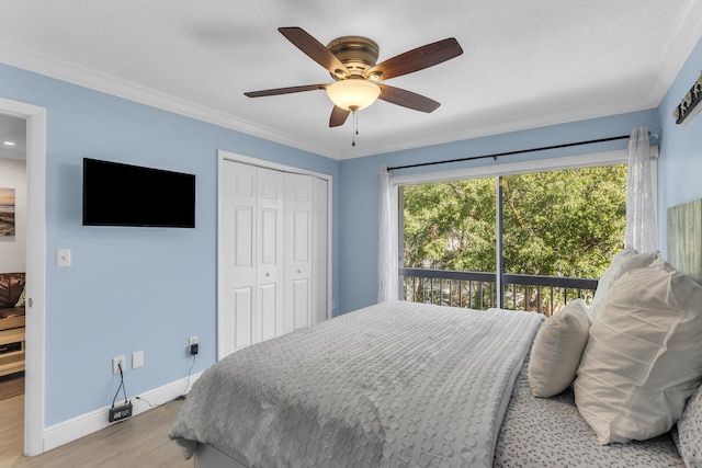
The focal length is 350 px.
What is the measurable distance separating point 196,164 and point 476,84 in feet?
8.00

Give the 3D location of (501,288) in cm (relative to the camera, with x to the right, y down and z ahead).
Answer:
(158, 57, 362)

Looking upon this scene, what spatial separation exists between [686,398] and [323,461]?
1.13 m

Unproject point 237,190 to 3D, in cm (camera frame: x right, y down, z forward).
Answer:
(-114, -44, 347)

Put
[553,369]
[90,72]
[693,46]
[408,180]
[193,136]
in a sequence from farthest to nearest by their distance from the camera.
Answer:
[408,180]
[193,136]
[90,72]
[693,46]
[553,369]

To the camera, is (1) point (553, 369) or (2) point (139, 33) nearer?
(1) point (553, 369)

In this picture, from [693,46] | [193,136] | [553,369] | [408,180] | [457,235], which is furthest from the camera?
[457,235]

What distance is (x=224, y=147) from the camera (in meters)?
3.32

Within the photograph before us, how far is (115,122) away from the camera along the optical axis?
8.44ft

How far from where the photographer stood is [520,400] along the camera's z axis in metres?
1.29

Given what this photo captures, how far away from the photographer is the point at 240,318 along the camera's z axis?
3.51 meters

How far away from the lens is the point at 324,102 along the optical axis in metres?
2.96

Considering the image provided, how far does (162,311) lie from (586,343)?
291 cm

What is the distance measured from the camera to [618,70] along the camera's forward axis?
2.37m

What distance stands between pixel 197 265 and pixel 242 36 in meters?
1.97

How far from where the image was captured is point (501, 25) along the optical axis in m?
1.87

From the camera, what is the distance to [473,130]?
3.62 metres

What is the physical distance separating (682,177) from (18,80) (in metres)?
4.19

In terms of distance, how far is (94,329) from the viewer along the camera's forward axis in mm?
2457

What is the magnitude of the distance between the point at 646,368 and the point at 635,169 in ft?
7.94

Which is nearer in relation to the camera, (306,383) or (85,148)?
(306,383)

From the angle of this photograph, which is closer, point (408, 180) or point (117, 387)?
point (117, 387)

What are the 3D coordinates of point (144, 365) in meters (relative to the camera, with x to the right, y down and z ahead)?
(-1.64, 1.04, 2.73)
